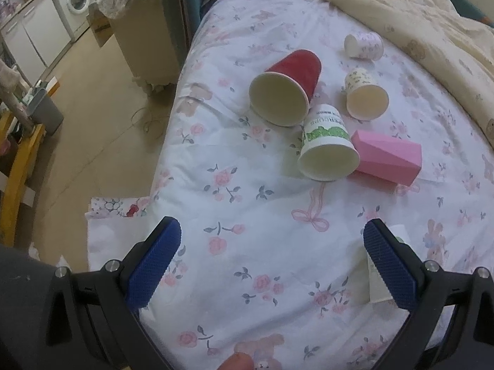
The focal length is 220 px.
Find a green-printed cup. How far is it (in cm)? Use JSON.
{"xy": [326, 146], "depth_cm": 22.8}
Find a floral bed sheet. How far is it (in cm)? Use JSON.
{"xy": [270, 199], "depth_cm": 25.9}
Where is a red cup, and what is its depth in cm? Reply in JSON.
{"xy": [288, 90], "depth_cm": 26.3}
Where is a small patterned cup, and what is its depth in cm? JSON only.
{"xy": [363, 44], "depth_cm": 38.6}
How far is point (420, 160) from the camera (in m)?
0.240
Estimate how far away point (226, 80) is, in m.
0.333
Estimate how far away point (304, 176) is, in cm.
27.9
